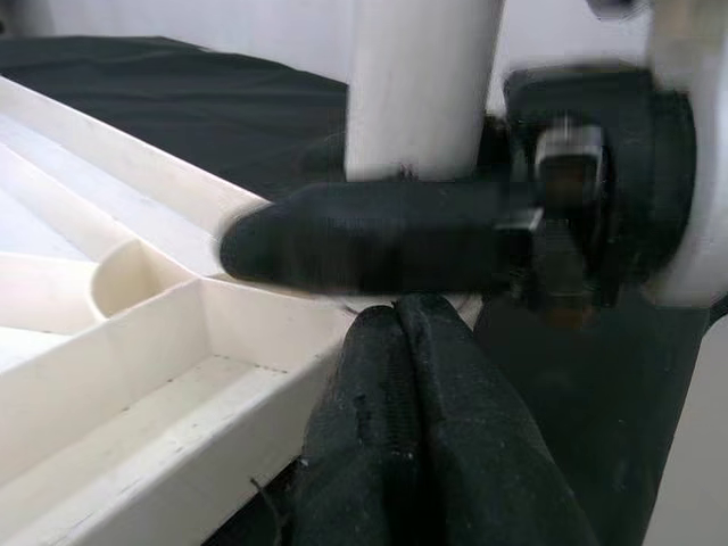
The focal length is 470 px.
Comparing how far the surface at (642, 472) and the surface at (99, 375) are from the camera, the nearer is the surface at (99, 375).
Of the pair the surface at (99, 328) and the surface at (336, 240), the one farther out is the surface at (99, 328).
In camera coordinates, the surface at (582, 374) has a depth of 20.7 cm.
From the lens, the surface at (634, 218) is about 8.9 cm away.
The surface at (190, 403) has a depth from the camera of 15.7 cm.
